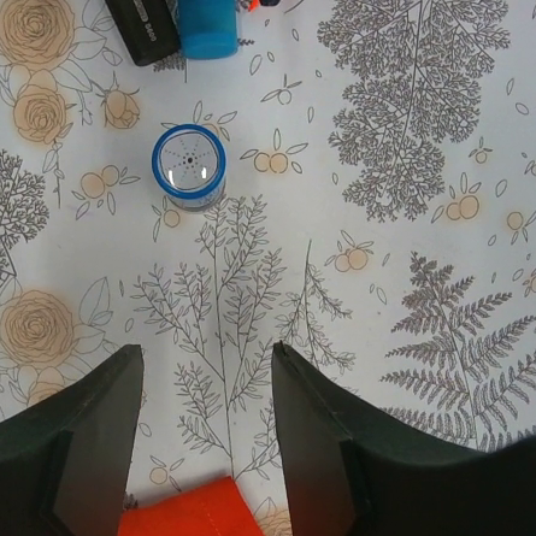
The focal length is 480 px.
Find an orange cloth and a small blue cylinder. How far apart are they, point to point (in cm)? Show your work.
Orange cloth: at (202, 532), depth: about 23.2 cm
Small blue cylinder: at (205, 21), depth: about 20.9 cm
Offset across the image: about 24.0 cm
Depth offset = 23.2 - 20.9 = 2.3 cm
Straight-line distance = sqrt(offset across the image^2 + depth offset^2) = sqrt(24.0^2 + 2.3^2) = 24.1 cm
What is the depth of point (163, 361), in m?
0.240
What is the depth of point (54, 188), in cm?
23.3
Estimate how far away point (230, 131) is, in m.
0.230
